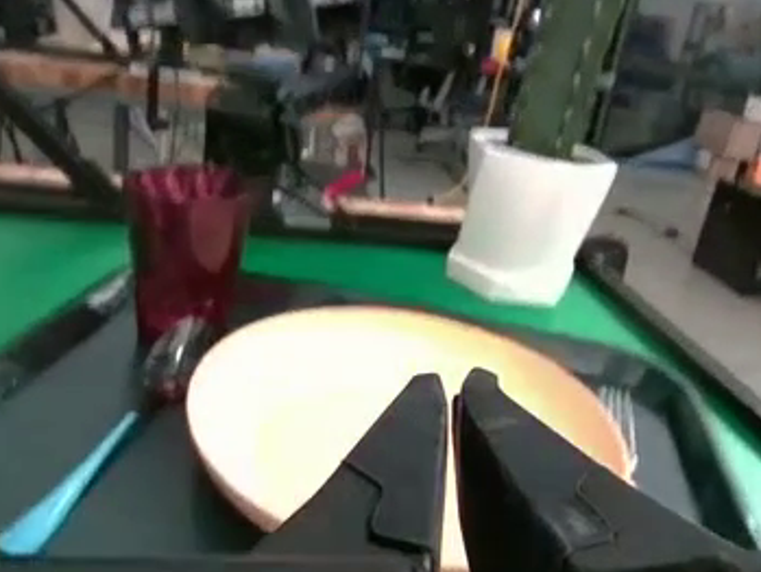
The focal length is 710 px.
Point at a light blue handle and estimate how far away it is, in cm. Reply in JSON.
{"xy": [22, 538], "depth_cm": 32.6}
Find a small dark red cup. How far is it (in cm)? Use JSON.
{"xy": [188, 199], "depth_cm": 44.6}
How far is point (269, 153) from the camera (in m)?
0.698
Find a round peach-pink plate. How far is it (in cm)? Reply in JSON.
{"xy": [299, 380], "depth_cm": 46.5}
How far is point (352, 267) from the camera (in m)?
0.722
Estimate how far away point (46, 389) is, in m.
0.454
